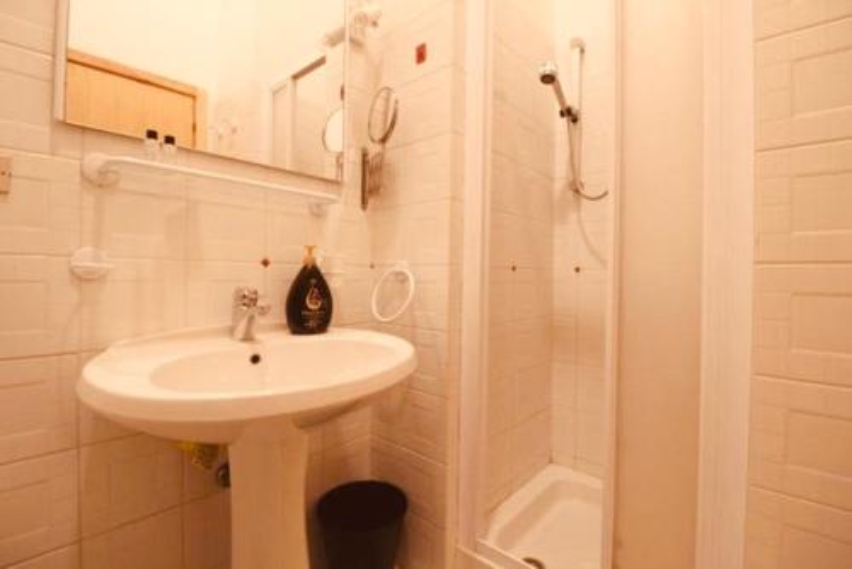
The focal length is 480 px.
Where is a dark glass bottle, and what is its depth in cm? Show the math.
Location: (309, 298)
Endpoints: (307, 333), (310, 246)
Size in the image = √((310 - 307)² + (333 - 246)²) = 87 px
Physical size ≈ 20.3 cm
Distance = focal length · physical size / size in the image = 480 · 20.3 / 87 = 112.0 cm
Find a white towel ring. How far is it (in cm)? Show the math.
Location: (401, 275)
Endpoints: (382, 321), (404, 261)
Size in the image = √((404 - 382)² + (321 - 261)²) = 64 px
Physical size ≈ 16.6 cm
Distance = focal length · physical size / size in the image = 480 · 16.6 / 64 = 124.5 cm
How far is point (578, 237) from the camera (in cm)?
164.2
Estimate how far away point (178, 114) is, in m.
0.990
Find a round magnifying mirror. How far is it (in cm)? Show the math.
Location: (382, 116)
Endpoints: (377, 143), (389, 87)
Size in the image = √((389 - 377)² + (143 - 87)²) = 57 px
Physical size ≈ 15.8 cm
Distance = focal length · physical size / size in the image = 480 · 15.8 / 57 = 133.1 cm
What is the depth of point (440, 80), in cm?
117.3
